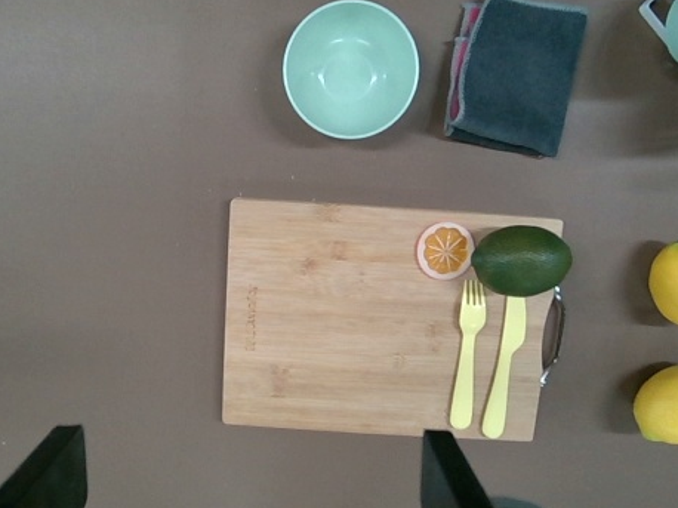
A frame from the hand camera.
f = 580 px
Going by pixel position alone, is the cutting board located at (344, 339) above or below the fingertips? Above
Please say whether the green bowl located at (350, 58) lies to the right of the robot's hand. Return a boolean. True
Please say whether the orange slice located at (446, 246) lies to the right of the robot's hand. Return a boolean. True
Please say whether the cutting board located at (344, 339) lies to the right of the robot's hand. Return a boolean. True
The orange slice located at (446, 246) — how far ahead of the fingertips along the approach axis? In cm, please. 40.1 cm
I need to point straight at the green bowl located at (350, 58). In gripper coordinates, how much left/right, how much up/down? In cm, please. Right: 6.5 cm, up: 18.2 cm
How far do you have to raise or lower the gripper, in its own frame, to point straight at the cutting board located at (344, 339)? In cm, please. Down: 9.6 cm
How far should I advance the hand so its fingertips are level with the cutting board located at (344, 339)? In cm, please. 41.3 cm
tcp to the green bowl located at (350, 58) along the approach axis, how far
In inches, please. 15.9 in
